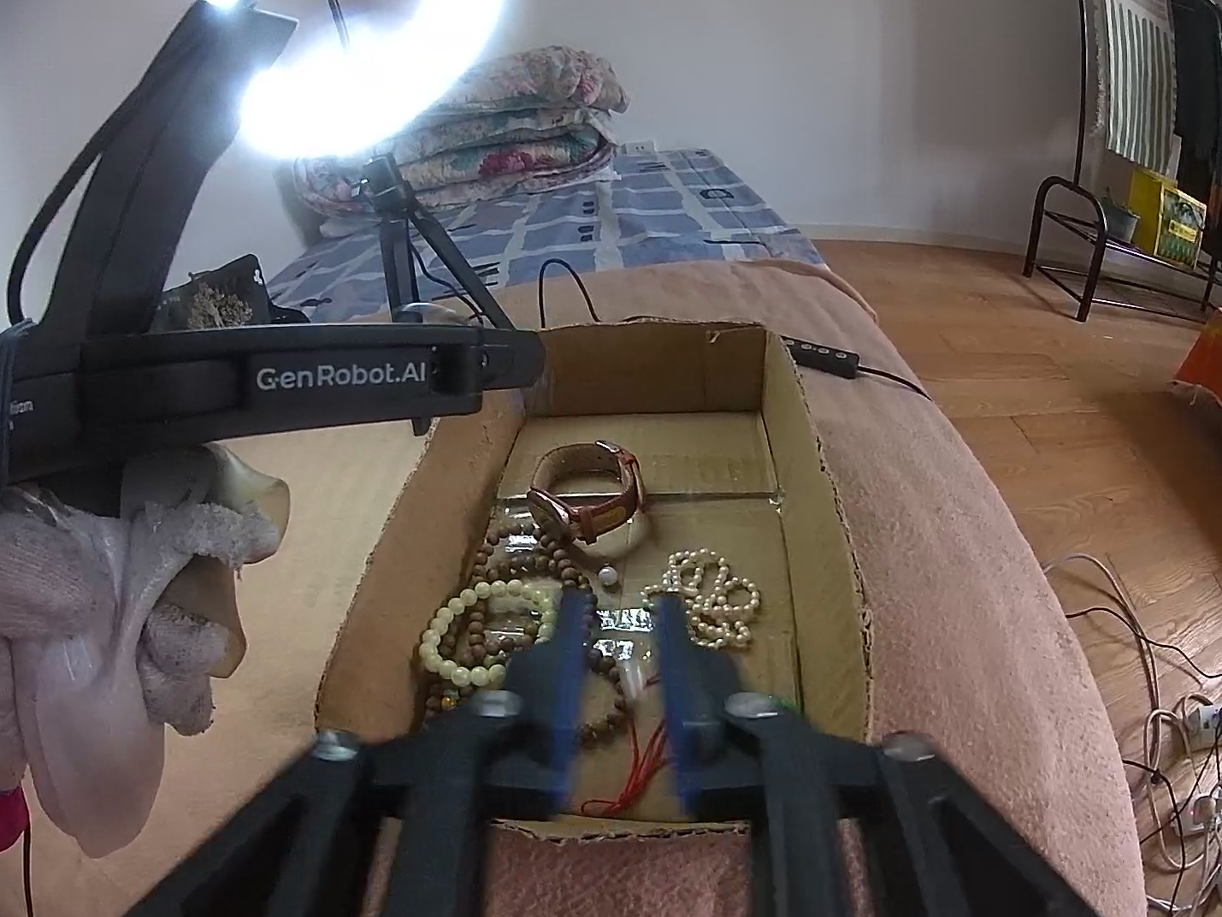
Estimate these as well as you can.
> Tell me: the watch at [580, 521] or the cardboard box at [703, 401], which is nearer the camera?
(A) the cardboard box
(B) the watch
(B) the watch
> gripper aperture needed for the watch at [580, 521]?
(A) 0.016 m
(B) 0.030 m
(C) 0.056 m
(C) 0.056 m
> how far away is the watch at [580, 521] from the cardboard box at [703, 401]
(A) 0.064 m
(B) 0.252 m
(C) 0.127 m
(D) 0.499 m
(C) 0.127 m
